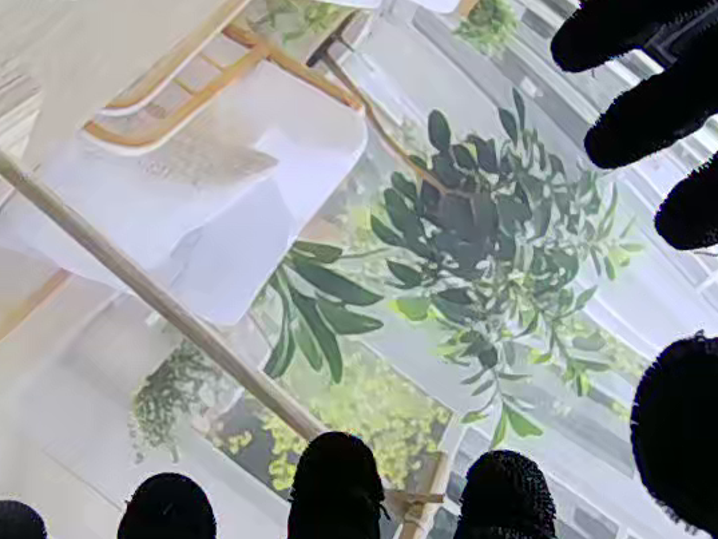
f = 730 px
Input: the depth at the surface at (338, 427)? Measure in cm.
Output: 66 centimetres
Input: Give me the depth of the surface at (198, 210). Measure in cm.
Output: 70 centimetres
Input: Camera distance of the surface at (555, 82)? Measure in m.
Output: 0.91 metres
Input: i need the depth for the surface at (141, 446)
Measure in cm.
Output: 58 centimetres
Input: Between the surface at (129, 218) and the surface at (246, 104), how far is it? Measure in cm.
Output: 18 centimetres
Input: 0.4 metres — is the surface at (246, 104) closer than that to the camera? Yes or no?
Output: no
